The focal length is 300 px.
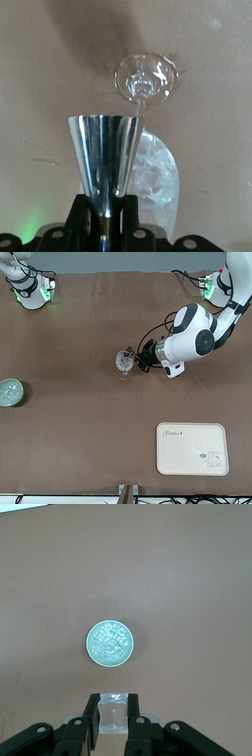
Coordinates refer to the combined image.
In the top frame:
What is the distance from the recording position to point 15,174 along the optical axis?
1.649ft

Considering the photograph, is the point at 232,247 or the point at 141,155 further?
the point at 232,247

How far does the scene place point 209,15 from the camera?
0.274 metres

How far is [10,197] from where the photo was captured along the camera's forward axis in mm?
561

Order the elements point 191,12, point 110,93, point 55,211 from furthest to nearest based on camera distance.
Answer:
point 55,211
point 110,93
point 191,12

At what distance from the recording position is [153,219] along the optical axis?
220mm

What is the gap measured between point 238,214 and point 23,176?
369 millimetres

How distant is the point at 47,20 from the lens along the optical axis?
29.7 centimetres

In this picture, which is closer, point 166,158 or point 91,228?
point 91,228

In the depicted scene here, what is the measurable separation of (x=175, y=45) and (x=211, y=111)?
0.100 meters

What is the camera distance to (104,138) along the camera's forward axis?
0.439 feet

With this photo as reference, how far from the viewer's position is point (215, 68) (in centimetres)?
31.3

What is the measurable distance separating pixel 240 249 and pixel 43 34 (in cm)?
53.8

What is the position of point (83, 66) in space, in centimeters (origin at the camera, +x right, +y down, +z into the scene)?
(-4.9, -6.8, 33.2)

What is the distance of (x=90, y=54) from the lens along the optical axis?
1.050 ft

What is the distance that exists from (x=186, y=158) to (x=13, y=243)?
13.06 inches

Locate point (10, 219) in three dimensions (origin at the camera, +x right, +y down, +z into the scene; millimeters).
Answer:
(-243, 196, 625)

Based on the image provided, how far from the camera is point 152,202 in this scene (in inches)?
8.70

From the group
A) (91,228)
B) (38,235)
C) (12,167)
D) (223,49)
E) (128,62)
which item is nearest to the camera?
(38,235)

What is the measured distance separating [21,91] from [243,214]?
403mm

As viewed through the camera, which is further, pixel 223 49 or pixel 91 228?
pixel 223 49

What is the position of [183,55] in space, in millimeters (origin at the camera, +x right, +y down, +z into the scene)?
(61, -74, 307)

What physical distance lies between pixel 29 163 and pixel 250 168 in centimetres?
33.4
